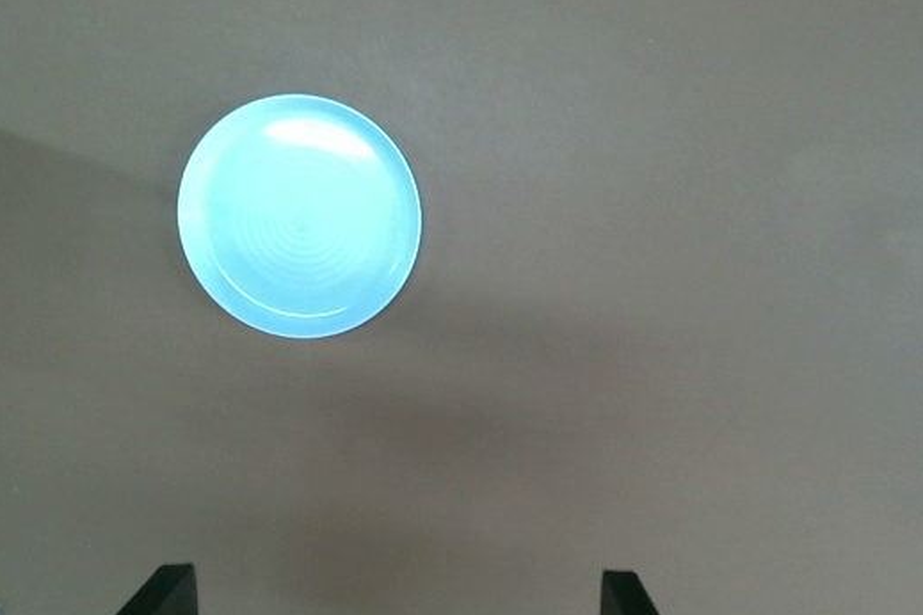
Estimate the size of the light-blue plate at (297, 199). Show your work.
Real span ~ 18.6 cm
Opposite edges: (178, 215), (420, 215)
Span in the image = 420 - 178 = 242 px
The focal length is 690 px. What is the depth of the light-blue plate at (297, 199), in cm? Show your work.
Depth = focal length * real span / span in the image = 690 * 18.6 / 242 = 53.0 cm
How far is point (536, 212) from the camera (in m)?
0.554
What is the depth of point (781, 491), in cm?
61.9
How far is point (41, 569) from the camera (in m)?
0.600
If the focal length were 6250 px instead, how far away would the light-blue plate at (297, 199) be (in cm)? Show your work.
Depth = focal length * real span / span in the image = 6250 * 18.6 / 242 = 480.4 cm
